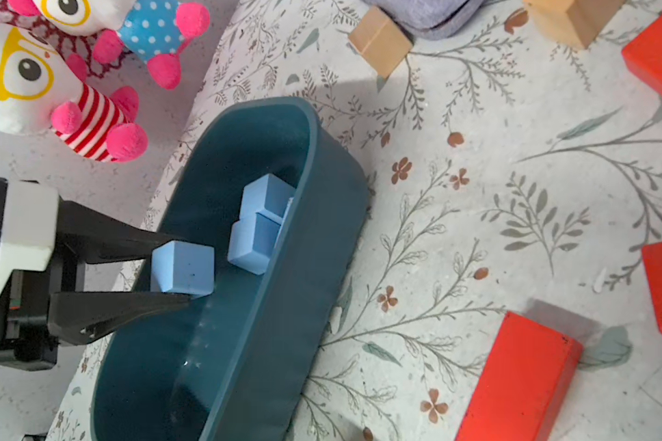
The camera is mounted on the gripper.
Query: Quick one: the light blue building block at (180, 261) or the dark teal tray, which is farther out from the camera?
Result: the dark teal tray
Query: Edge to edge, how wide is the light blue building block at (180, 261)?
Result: ~3.7 centimeters
